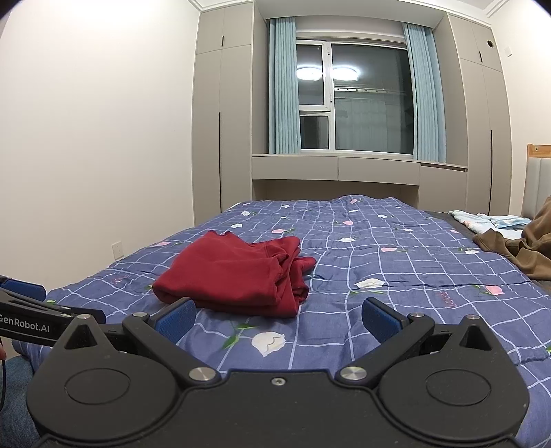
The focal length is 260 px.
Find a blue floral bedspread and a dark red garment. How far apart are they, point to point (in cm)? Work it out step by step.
Blue floral bedspread: at (383, 249), depth ~ 58.6 cm
Dark red garment: at (226, 274), depth ~ 36.3 cm
Gap across the image ~ 32.7 cm
Depth gap = 58.6 - 36.3 = 22.3 cm
Straight-line distance = sqrt(gap across the image**2 + depth gap**2) = sqrt(32.7**2 + 22.3**2) = 39.6 cm
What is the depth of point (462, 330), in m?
0.069
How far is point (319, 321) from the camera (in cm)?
32.2
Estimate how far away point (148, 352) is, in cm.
6.6
